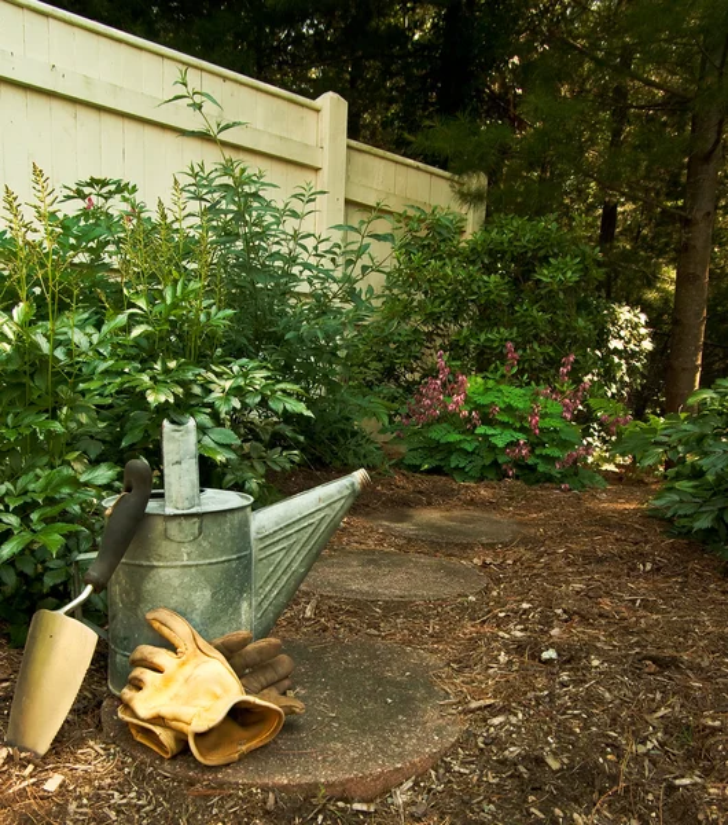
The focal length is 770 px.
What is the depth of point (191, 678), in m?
1.339
